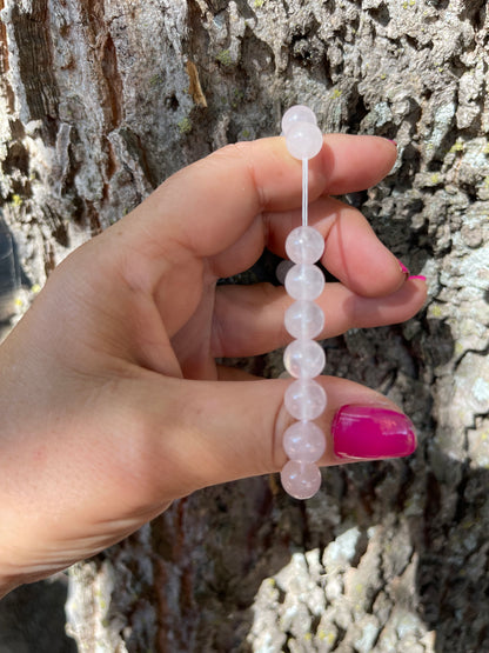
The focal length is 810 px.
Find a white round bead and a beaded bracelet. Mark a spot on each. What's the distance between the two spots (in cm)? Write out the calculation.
White round bead: pixel (305, 281), depth: about 16.7 cm
Beaded bracelet: pixel (302, 324), depth: about 16.5 cm
Offset in the image plane: about 0.9 cm
Depth offset = 16.7 - 16.5 = 0.2 cm
Distance = sqrt(offset in the image plane^2 + depth offset^2) = sqrt(0.9^2 + 0.2^2) = 0.9 cm
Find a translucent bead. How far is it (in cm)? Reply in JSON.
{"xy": [303, 441], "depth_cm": 15.6}
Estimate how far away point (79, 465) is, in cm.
15.2
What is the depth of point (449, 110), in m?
0.18
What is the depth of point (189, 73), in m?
0.18
